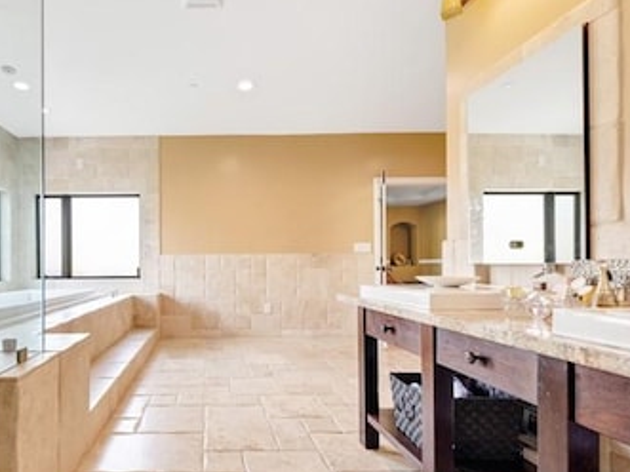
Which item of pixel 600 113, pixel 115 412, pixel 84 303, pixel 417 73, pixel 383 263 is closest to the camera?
pixel 600 113

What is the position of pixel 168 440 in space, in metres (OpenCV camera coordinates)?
(-0.76, 1.05, 1.96)

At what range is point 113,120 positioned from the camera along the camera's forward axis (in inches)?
176

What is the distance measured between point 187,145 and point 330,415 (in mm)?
3754

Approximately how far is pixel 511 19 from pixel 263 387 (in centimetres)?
253

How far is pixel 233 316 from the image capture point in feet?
16.5

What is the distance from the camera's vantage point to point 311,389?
10.0 feet

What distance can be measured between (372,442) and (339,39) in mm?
2818

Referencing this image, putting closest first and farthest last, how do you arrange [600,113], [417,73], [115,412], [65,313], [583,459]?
[583,459]
[600,113]
[115,412]
[65,313]
[417,73]

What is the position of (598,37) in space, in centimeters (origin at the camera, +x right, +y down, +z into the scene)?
(91, -67, 182)

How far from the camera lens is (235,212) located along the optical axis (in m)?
5.17

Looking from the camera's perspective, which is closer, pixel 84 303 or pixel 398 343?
pixel 398 343

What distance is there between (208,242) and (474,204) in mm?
3366

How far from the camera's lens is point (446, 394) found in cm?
157

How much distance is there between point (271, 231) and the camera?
5270mm

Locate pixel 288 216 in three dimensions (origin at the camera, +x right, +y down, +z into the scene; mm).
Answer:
(-423, -225, 5329)

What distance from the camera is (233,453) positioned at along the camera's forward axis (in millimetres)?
1899

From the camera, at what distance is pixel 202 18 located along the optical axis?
290 centimetres

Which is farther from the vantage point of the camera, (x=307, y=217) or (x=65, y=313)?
(x=307, y=217)

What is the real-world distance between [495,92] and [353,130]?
127 inches

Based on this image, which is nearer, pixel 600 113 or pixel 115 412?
pixel 600 113

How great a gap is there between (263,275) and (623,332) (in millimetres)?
4432

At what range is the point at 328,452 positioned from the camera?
2.03 meters
